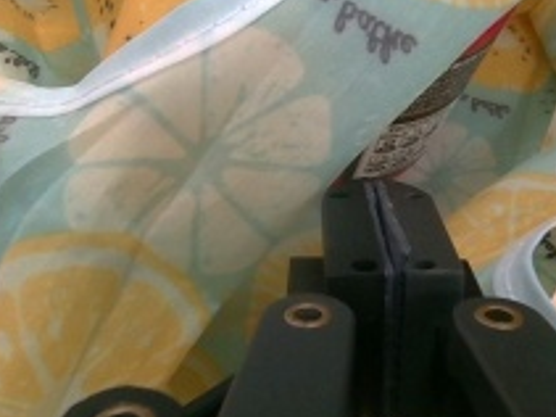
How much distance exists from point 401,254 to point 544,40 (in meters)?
0.15

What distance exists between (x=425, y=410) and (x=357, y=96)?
4.9cm

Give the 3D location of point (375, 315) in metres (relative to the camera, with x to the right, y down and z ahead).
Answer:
(0.014, 0.015, 0.080)

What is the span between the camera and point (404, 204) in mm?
100

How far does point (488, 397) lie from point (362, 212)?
0.141 feet

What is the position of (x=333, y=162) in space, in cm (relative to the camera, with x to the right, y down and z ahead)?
(0.9, -0.7, 9.4)

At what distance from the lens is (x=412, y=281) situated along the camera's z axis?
3.09 inches

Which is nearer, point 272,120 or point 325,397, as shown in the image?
point 325,397

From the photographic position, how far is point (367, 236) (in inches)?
3.51

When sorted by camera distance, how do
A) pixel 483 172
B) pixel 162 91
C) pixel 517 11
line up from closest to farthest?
pixel 162 91, pixel 483 172, pixel 517 11

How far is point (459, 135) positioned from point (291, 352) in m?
0.13

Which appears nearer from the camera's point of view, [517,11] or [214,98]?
[214,98]

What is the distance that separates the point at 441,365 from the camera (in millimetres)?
77

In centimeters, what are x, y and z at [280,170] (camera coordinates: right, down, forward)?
(0.1, -0.6, 9.3)

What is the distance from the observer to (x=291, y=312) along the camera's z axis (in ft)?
0.24

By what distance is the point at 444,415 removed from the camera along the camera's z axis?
7.7 cm

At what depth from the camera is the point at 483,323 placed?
70 mm

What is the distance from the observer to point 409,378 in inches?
3.18

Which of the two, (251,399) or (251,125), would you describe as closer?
(251,399)

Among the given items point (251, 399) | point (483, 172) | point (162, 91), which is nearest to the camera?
point (251, 399)

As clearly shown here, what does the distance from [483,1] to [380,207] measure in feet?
0.13

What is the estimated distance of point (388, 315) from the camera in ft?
0.26
